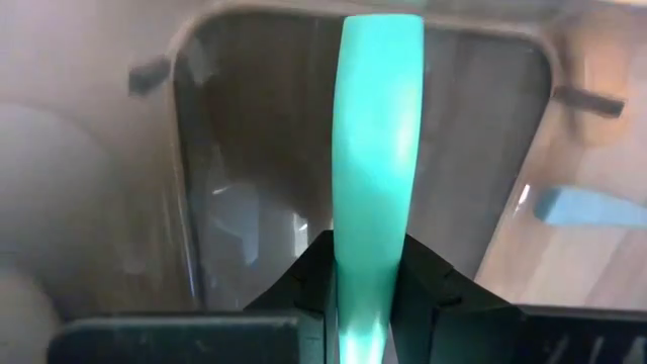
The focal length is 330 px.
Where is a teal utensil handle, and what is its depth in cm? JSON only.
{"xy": [380, 67], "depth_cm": 6.0}
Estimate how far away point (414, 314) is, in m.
0.068
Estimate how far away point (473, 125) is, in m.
0.113
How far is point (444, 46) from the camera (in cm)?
9.7
